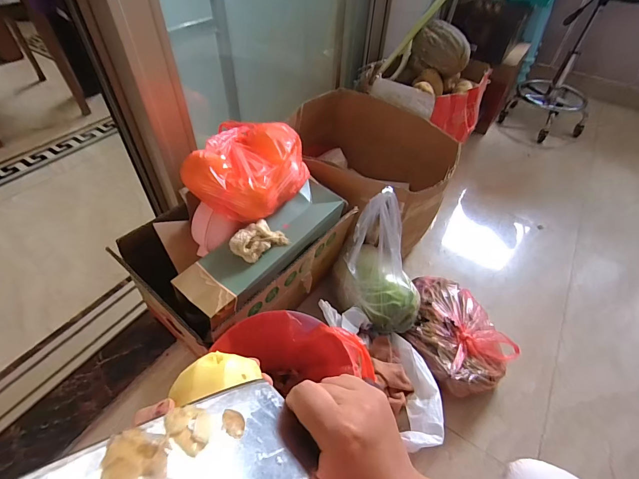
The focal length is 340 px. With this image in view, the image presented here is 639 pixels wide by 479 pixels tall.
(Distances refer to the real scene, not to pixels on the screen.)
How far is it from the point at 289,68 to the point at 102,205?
0.743 meters

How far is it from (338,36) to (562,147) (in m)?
1.214

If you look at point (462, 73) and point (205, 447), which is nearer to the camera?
point (205, 447)

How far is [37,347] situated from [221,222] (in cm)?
59.0

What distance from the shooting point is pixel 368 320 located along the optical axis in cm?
74.7

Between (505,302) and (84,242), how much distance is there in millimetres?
1232

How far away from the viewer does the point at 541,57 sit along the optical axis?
6.653 feet

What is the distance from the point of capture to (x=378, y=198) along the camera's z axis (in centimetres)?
69.0

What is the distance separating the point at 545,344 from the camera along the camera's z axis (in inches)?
34.13

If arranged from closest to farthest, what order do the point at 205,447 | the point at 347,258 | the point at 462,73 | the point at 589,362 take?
the point at 205,447 → the point at 347,258 → the point at 589,362 → the point at 462,73

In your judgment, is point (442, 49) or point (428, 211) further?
point (442, 49)

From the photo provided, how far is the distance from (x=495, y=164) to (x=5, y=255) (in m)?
1.808

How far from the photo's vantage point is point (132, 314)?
2.788ft

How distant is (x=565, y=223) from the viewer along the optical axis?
1.224 meters

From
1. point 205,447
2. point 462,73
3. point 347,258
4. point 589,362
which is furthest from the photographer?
point 462,73

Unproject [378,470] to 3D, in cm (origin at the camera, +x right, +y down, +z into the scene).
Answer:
(4.1, 16.0, 23.3)

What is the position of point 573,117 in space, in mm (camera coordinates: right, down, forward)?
(1252, -600, 1656)

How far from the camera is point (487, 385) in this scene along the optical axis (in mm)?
734

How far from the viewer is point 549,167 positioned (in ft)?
4.591

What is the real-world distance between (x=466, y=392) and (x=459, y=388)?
0.024 meters

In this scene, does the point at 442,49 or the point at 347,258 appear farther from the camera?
the point at 442,49

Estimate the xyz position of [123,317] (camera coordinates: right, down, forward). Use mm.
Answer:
(-492, 197, 844)

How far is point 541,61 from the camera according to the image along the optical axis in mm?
2053
